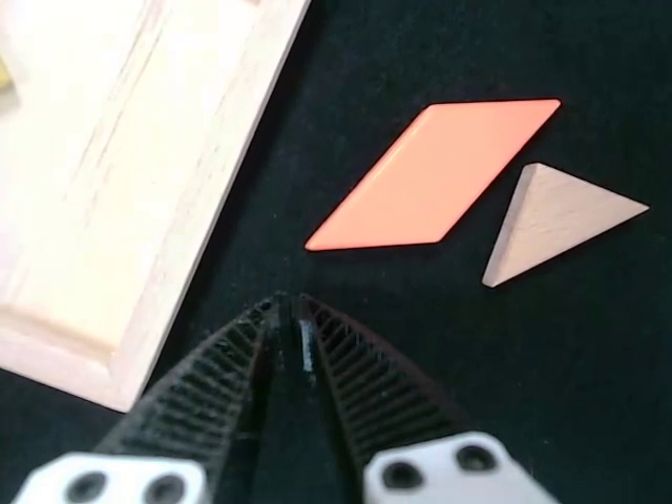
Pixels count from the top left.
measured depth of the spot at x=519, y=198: 0.13 m
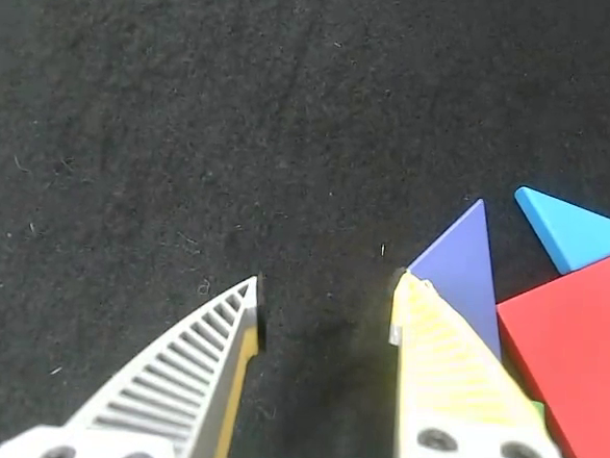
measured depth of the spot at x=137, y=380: 0.09 m
